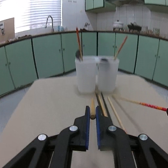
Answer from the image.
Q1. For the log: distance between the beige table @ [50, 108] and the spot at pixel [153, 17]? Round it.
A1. approx. 227 cm

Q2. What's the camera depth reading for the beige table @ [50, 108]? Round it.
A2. approx. 31 cm

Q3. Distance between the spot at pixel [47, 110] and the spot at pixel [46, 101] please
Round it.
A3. approx. 5 cm

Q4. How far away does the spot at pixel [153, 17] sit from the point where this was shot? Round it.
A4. approx. 132 cm

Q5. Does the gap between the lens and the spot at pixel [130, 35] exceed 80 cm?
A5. yes

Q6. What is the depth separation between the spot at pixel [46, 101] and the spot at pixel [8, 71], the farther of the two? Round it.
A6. approx. 84 cm

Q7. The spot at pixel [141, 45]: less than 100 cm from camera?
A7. no

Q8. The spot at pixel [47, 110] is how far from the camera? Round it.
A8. approx. 30 cm

